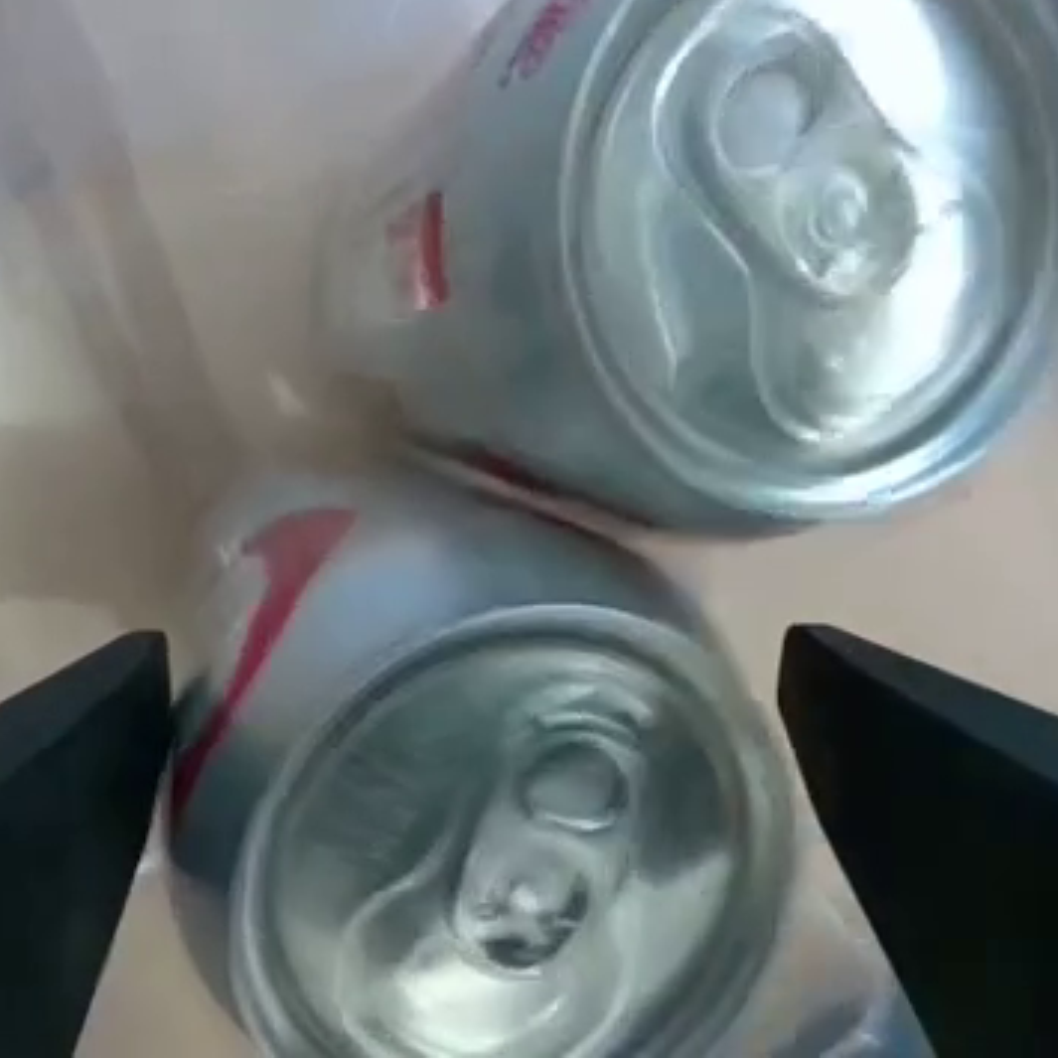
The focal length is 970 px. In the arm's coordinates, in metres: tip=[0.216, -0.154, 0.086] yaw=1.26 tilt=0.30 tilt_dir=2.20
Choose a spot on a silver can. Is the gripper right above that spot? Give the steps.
Silver can: at (487, 806)
Spot straight below the gripper: (504, 684)
Error right in the picture ≈ -0.006 m
Error up in the picture ≈ -0.007 m
Picture right, in the arm's axes = (cos(yaw), sin(yaw)) = (cos(1.26), sin(1.26)) = (0.306, 0.952)
Picture up, in the arm's axes = (-sin(yaw), cos(yaw)) = (-0.952, 0.306)
Move = error right · picture right + error up · picture up = -0.006 · (0.306, 0.952) + (-0.007) · (-0.952, 0.306) = (0.005, -0.008) m
Goal = tip + move = (0.216, -0.154) + (0.005, -0.008) = (0.221, -0.162) m
Distance to move = √(0.005² + (-0.008)²) = 0.009 m
Lined up (within 0.02 m)? 0.009 < 0.02, so yes
